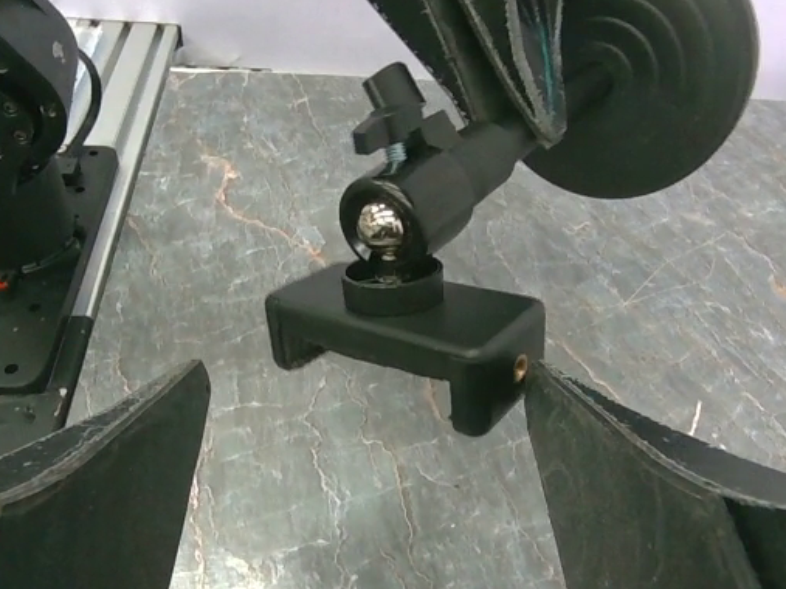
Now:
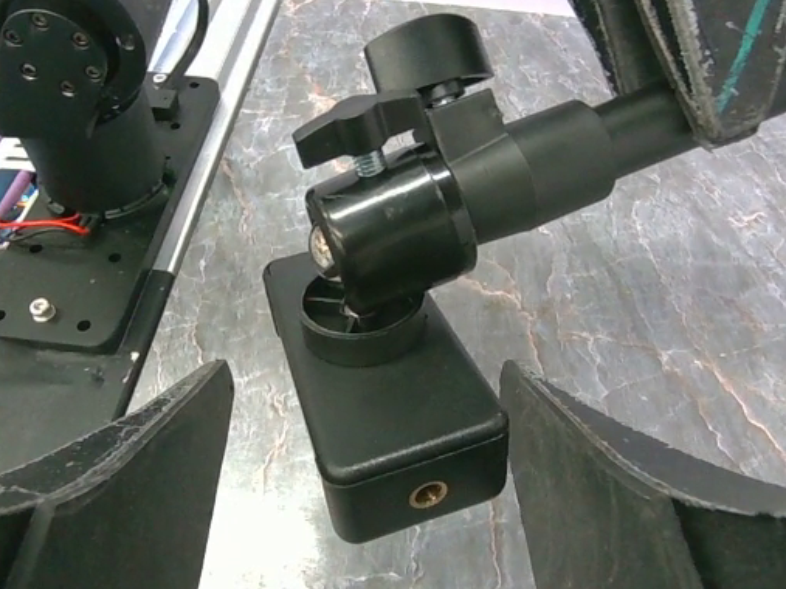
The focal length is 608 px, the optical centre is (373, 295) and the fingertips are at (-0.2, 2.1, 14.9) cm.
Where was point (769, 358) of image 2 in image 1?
[604, 332]
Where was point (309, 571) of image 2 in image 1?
[246, 551]
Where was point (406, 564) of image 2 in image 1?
[332, 531]
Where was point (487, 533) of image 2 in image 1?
[397, 496]
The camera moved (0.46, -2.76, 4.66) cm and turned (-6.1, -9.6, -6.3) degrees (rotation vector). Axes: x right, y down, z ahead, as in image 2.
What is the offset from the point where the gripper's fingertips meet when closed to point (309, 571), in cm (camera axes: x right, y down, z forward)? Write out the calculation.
Same point in image 1: (246, 551)
Lens distortion: small
With the camera's turn undone = (246, 551) rotated by (6.1, 9.6, 6.3) degrees = (330, 464)
Disparity in y = 464 - 571 = -107 px
Pixels from centre = 464 - 295 = 169 px
Depth = (focal length * move down - pixels from centre * move ahead) / disparity = (608 * (-2.76) - 169 * 4.66) / (-107) = (-1678.08 - 787.54) / (-107) = -2465.62 / (-107) = 23.0 cm
Right of the camera = (x - centre x) * depth / focal length = (309 - 373) * 23.0 / 608 = -2.4 cm
Down from the camera = (y - centre y) * depth / focal length = (571 - 295) * 23.0 / 608 = 10.4 cm
From the fingertips = (right, down, depth) - fingertips = (-2.4, 10.4, 23.0) - (-0.2, 2.1, 14.9) = (-2.2, 8.3, 8.1) cm
Between the fingers? no
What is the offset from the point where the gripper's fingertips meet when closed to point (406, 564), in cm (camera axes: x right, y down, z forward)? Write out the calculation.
Same point in image 1: (332, 531)
Lens distortion: small
With the camera's turn undone = (332, 531) rotated by (6.1, 9.6, 6.3) degrees = (412, 459)
Disparity in y = 459 - 564 = -105 px
Pixels from centre = 459 - 295 = 164 px
Depth = (focal length * move down - pixels from centre * move ahead) / disparity = (608 * (-2.76) - 164 * 4.66) / (-105) = (-1678.08 - 764.24) / (-105) = -2442.32 / (-105) = 23.3 cm
Right of the camera = (x - centre x) * depth / focal length = (406 - 373) * 23.3 / 608 = 1.3 cm
Down from the camera = (y - centre y) * depth / focal length = (564 - 295) * 23.3 / 608 = 10.3 cm
From the fingertips = (right, down, depth) - fingertips = (1.3, 10.3, 23.3) - (-0.2, 2.1, 14.9) = (1.5, 8.2, 8.4) cm
Between the fingers? no
